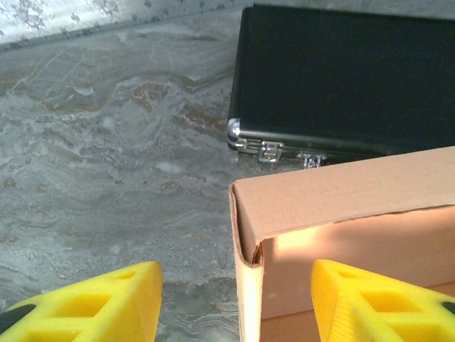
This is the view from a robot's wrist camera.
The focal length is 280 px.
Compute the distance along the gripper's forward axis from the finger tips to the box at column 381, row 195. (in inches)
0.5 inches
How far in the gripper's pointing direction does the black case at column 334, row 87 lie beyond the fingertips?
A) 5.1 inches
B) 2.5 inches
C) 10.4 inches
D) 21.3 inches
C
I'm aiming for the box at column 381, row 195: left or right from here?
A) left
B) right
B
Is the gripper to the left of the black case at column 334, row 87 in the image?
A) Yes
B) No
A
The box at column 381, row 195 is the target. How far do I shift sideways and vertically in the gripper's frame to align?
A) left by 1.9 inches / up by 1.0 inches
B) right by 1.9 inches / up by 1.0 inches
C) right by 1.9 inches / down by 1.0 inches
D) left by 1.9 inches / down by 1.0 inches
B
